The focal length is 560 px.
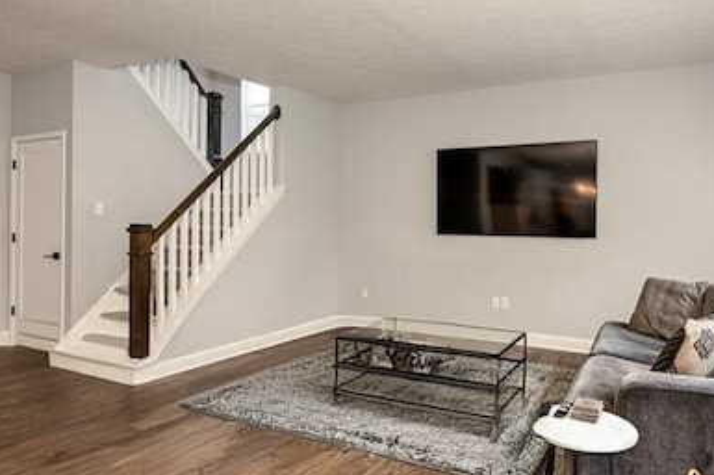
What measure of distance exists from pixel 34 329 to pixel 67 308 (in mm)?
614

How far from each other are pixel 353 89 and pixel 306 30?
1.85 m

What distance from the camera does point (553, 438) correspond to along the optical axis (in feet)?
6.35

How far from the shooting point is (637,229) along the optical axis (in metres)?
4.84

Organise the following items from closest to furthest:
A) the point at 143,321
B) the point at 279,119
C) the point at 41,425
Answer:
the point at 41,425
the point at 143,321
the point at 279,119

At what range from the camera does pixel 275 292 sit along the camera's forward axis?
553cm

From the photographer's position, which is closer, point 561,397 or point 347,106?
point 561,397

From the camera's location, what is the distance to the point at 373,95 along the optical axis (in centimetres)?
588

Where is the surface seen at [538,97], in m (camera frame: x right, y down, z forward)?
(1.74, -1.34, 5.20)

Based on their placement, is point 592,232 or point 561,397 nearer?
point 561,397

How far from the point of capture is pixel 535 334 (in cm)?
530

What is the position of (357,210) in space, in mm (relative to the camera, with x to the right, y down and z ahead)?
(13, -313, 6362)

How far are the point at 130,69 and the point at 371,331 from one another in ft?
11.3

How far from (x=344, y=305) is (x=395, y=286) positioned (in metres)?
0.72

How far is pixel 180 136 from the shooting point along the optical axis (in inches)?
229

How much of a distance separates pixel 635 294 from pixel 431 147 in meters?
2.42

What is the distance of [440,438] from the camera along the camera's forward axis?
309 centimetres

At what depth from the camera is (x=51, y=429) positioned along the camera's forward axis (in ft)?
11.1

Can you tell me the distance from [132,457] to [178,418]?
55cm

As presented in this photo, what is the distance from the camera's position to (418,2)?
10.7 feet

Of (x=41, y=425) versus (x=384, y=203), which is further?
(x=384, y=203)

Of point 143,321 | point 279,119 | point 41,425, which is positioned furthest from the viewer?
point 279,119

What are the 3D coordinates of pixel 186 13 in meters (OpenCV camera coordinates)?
(-1.07, -1.42, 3.54)
